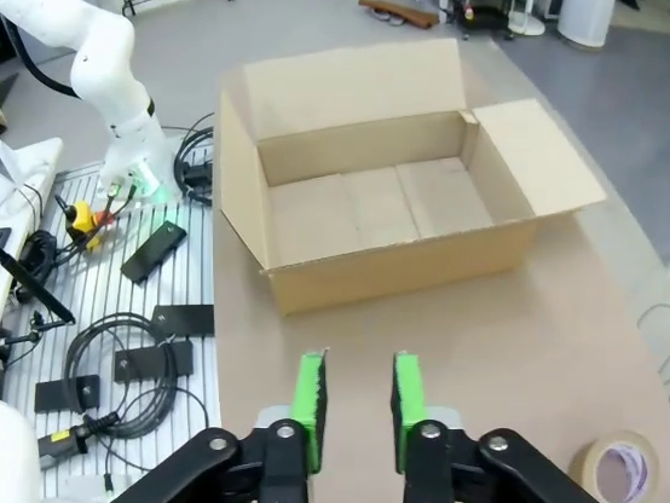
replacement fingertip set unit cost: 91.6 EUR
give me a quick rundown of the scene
An open, empty cardboard box sits on a tan work surface in front of a gripper with green-and-black fingertips. To the left is a ribbed metal surface with black cables, several dark rectangular blocks and the base of a white robot arm. A roll of tape lies near the bottom right corner.
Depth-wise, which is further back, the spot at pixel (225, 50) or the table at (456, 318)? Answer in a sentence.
Comparing how far the spot at pixel (225, 50) and the table at (456, 318) are from the camera, the farther is the spot at pixel (225, 50).
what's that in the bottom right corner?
A roll of tape
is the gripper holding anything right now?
No, it's empty
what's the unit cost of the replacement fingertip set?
91.6 EUR
